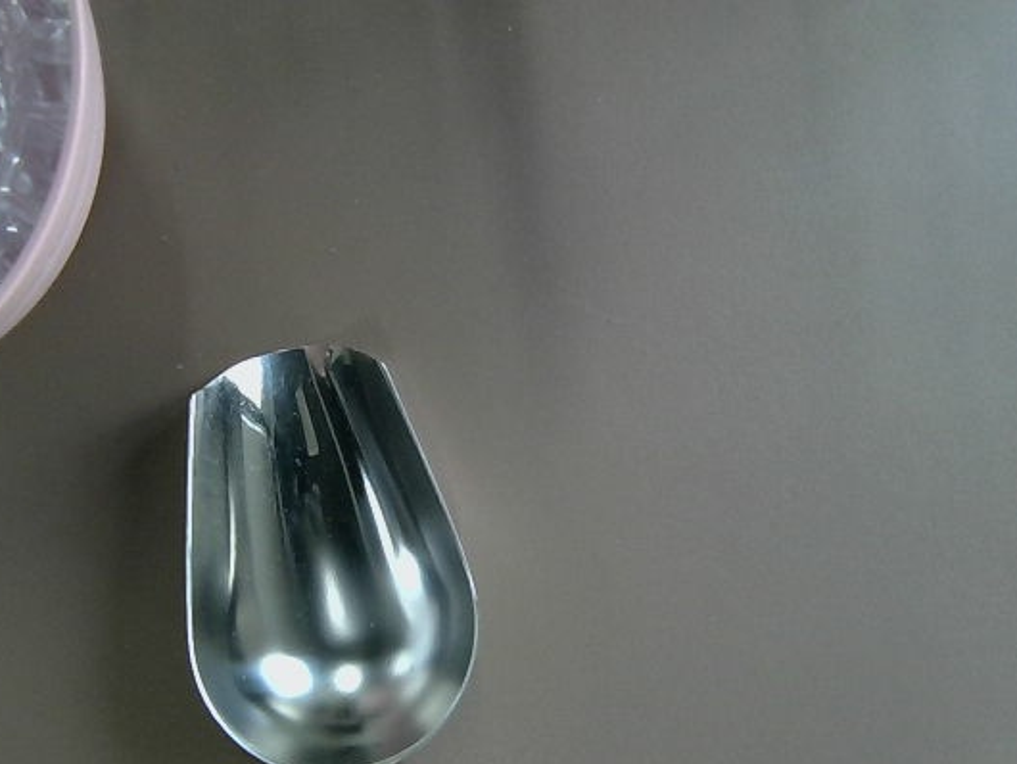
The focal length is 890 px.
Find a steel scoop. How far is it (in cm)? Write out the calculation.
Position in the image: (331, 594)
Endpoints: (189, 633), (474, 633)
Size in the image = 474 - 189 = 285 px
Real size ≈ 9.8 cm
Distance = focal length · real size / size in the image = 890 · 9.8 / 285 = 30.6 cm
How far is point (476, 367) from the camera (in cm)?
33.7
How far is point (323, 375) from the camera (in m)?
0.322
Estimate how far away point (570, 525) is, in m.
0.343
